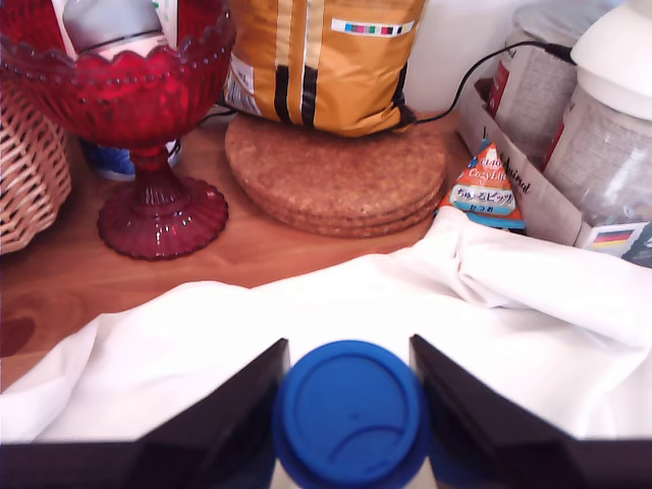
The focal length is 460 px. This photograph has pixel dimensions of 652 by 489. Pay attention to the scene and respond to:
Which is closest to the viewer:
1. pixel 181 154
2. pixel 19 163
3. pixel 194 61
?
pixel 194 61

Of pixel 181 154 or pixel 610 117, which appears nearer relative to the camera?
pixel 610 117

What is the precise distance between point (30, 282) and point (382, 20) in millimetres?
287

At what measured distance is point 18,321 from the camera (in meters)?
0.28

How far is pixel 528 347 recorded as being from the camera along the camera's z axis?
281mm

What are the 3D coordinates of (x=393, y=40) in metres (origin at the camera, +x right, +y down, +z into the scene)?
(0.044, -0.141, 0.320)

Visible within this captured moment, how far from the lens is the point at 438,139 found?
40.2cm

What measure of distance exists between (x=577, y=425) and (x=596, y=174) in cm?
15.9

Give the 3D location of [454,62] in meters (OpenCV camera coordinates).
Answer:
(0.126, -0.182, 0.465)

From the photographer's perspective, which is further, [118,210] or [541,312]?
[118,210]

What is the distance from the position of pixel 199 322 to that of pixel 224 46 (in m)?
0.15

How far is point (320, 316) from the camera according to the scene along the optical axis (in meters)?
0.28

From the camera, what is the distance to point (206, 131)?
0.44 metres

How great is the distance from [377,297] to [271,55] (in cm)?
19.2

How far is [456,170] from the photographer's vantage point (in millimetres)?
411

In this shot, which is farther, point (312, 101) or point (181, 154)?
point (181, 154)

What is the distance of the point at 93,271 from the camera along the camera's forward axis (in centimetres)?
30.9

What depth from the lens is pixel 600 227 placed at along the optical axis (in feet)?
0.99

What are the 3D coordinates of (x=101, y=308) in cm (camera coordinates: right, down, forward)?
(-14.2, 4.0, 28.8)

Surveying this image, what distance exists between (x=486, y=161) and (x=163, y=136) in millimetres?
234

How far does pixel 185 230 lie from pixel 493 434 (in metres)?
0.28

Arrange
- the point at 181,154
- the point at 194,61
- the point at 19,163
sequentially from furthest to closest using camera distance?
the point at 181,154 → the point at 19,163 → the point at 194,61

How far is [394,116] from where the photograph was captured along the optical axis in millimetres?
378
